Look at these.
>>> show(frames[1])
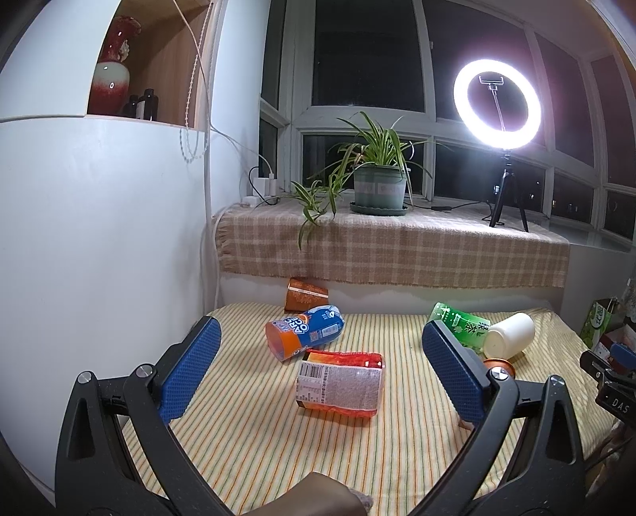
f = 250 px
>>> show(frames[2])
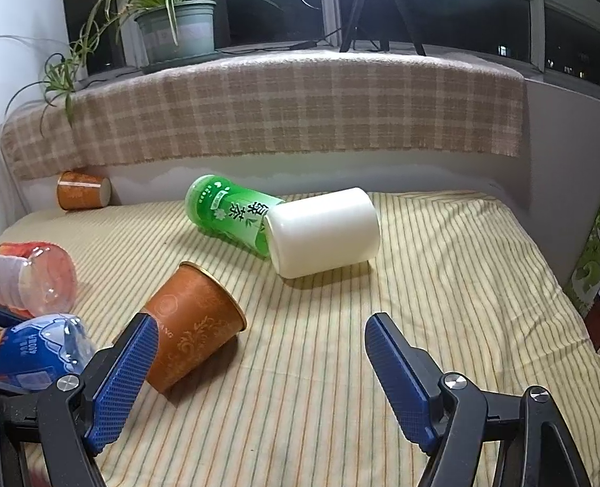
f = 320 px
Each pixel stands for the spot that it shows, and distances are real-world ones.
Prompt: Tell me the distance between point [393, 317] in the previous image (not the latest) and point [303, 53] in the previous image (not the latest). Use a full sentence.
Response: Point [393, 317] in the previous image (not the latest) and point [303, 53] in the previous image (not the latest) sit about 1.294 m from each other.

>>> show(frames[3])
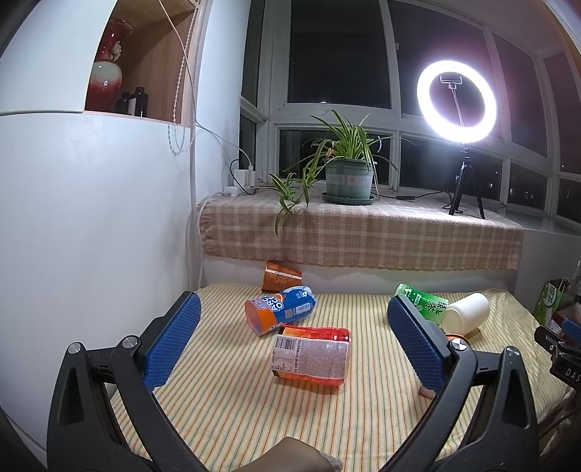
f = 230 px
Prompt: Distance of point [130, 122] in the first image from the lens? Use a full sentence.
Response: The picture puts point [130, 122] in the first image at a depth of 0.246 m.

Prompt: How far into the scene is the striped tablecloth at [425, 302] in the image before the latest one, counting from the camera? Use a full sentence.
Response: From the look of it, the striped tablecloth at [425, 302] in the image before the latest one is 0.274 m from the camera.

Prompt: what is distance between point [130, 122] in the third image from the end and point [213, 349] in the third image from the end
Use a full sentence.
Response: The direct distance between point [130, 122] in the third image from the end and point [213, 349] in the third image from the end works out to 0.368 m.

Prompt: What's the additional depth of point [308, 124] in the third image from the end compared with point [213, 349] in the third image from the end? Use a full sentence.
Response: The additional distance from the camera to point [308, 124] in the third image from the end, beyond point [213, 349] in the third image from the end, is 0.996 m.

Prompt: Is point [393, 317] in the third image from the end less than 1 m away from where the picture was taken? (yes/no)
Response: yes

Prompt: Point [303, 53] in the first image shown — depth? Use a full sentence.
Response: The distance between the lens and point [303, 53] in the first image shown is 0.969 m.

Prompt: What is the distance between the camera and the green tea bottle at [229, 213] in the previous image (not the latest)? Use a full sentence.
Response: The green tea bottle at [229, 213] in the previous image (not the latest) is at a depth of 0.330 m.

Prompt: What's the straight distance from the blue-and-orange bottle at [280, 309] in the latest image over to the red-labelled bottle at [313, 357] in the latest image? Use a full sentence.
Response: The blue-and-orange bottle at [280, 309] in the latest image and the red-labelled bottle at [313, 357] in the latest image sit about 0.135 m from each other.

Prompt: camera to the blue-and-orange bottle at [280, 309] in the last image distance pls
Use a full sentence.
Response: From the look of it, the blue-and-orange bottle at [280, 309] in the last image is 0.372 m from the camera.

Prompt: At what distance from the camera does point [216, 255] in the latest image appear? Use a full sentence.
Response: The distance between the lens and point [216, 255] in the latest image is 0.555 m.

